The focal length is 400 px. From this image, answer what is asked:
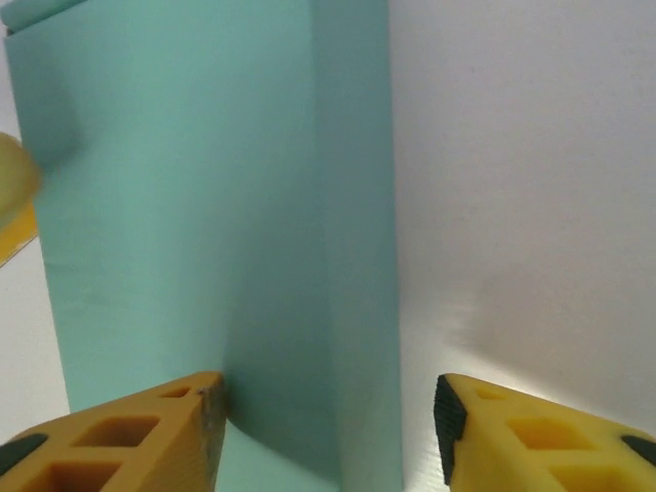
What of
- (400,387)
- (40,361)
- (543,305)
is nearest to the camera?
(543,305)

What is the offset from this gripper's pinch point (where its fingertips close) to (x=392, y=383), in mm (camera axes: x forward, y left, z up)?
(14, -16, -2)

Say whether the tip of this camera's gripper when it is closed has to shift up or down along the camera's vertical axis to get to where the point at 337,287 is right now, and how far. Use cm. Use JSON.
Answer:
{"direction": "up", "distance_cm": 2.7}

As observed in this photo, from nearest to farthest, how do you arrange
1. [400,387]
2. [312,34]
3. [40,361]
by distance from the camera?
[312,34] < [400,387] < [40,361]

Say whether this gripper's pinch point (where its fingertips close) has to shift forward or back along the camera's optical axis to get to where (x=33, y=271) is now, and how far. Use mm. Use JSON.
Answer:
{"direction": "forward", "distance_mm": 121}

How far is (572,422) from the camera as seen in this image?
0.07m

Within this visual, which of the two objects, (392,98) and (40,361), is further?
(40,361)

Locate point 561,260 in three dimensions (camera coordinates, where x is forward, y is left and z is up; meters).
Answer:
(0.091, -0.053, -0.004)

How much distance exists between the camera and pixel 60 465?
0.06m

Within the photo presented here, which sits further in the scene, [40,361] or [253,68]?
[40,361]

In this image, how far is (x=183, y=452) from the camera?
7.0 centimetres

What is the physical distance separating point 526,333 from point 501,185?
0.120 ft

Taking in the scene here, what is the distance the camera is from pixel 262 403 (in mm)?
88

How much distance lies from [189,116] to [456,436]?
0.09m

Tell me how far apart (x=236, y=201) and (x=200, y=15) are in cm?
3.9

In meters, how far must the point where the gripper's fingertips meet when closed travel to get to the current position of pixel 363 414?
0.008

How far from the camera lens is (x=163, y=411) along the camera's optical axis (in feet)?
0.24

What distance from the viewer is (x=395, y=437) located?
112mm

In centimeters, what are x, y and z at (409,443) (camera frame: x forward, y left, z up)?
(11.7, -2.3, -5.8)

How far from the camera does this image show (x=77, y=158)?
0.368ft

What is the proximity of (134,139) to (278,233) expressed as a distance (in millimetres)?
48

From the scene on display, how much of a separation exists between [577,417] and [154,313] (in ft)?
0.32

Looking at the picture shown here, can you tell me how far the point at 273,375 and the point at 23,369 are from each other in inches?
9.32

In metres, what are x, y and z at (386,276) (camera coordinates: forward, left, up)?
(0.103, -0.015, -0.008)

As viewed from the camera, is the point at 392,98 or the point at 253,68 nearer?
the point at 253,68

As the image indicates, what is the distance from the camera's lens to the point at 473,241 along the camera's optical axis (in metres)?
0.10

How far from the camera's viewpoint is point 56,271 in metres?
0.13
